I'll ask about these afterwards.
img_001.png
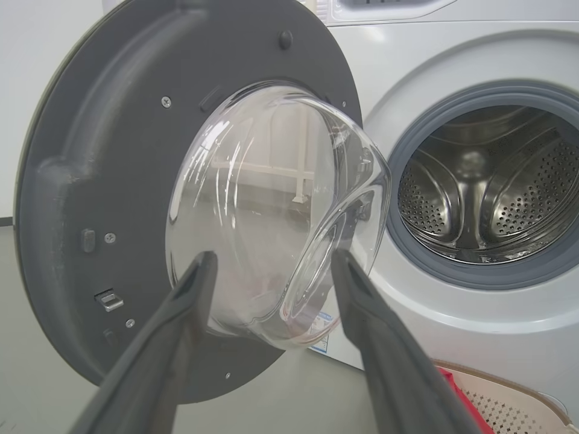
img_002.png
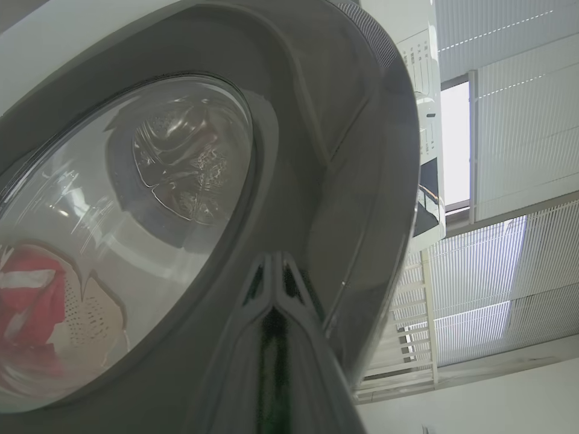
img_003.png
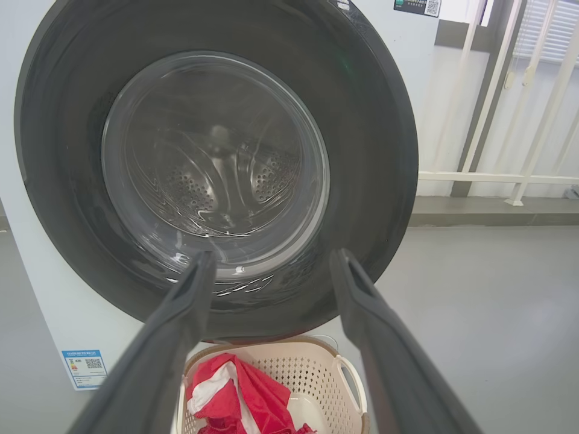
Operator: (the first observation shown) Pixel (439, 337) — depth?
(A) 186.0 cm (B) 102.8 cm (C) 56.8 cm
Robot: (C)
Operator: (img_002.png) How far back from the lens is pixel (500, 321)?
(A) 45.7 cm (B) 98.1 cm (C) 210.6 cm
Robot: (C)
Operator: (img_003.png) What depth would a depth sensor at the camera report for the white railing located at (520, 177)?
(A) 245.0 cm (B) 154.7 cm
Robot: (B)
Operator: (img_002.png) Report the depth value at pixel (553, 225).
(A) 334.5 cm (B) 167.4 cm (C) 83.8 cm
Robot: (B)
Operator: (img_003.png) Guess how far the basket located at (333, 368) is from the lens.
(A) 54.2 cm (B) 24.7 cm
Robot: (A)
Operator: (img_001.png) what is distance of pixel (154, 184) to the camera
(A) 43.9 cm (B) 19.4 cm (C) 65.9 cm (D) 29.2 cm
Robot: (B)
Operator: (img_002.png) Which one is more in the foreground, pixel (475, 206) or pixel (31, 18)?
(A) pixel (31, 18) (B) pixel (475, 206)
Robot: (A)
